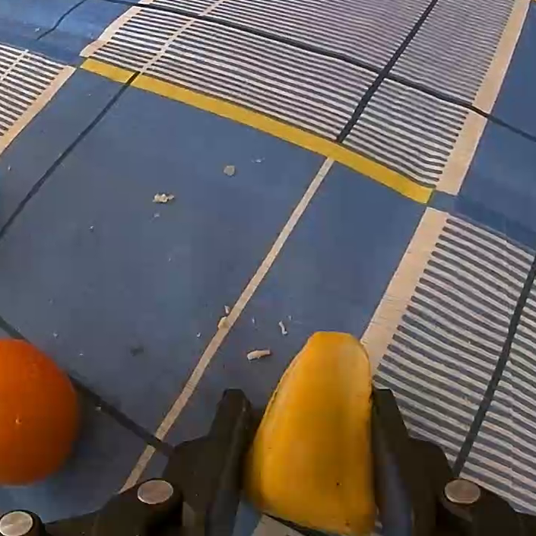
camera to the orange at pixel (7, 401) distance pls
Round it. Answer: About 9 cm.
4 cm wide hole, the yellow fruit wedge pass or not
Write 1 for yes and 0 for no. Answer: 1
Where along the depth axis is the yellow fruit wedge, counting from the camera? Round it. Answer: About 9 cm.
